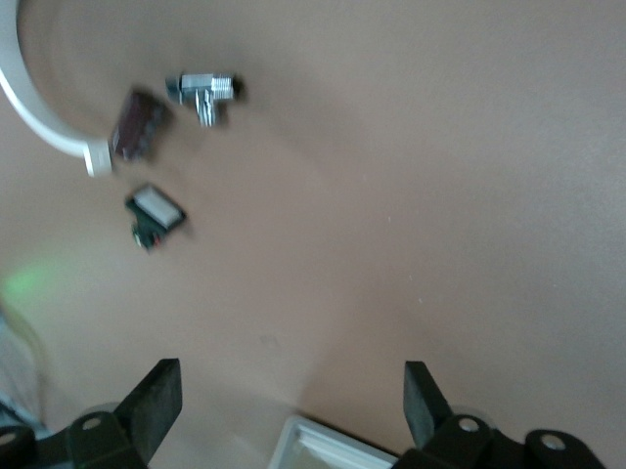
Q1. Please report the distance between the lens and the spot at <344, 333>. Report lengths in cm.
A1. 39.1 centimetres.

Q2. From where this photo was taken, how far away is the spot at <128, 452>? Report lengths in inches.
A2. 3.4 inches.

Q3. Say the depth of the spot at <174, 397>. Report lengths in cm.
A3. 14.5 centimetres.

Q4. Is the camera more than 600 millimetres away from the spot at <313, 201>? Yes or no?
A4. No.

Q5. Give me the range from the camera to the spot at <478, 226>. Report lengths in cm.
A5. 30.8 centimetres.

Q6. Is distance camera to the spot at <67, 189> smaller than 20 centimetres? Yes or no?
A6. No.

